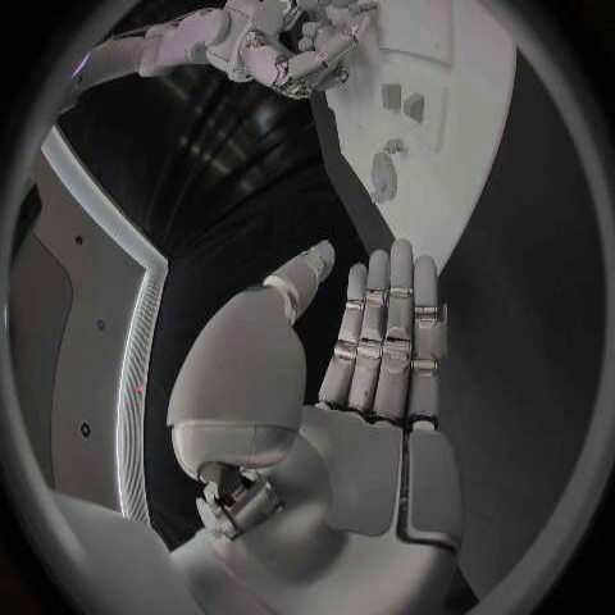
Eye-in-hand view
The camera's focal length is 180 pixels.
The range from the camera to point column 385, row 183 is 0.172 m.
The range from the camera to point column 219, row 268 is 1.442 m.
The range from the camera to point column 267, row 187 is 1.416 m.
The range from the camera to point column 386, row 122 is 0.139 m.
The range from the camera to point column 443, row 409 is 0.174 m.
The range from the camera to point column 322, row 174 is 1.415 m.
